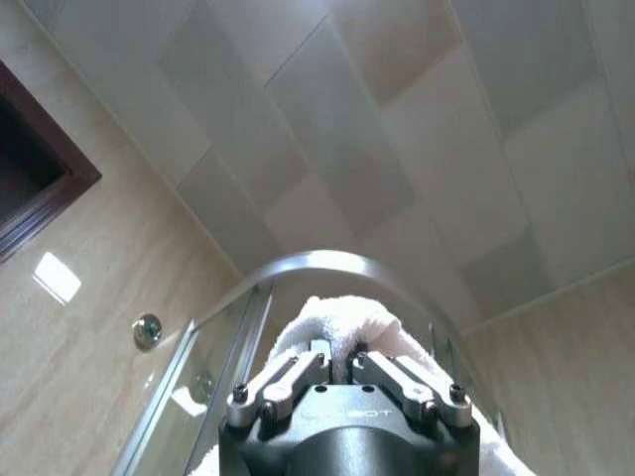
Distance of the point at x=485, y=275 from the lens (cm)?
139.3 cm
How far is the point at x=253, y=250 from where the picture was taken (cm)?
157.5 cm
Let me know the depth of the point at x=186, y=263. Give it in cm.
143.9 cm
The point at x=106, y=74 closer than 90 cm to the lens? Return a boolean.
False
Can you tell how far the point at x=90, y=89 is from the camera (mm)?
1337 mm
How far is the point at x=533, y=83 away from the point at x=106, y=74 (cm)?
158.1 cm
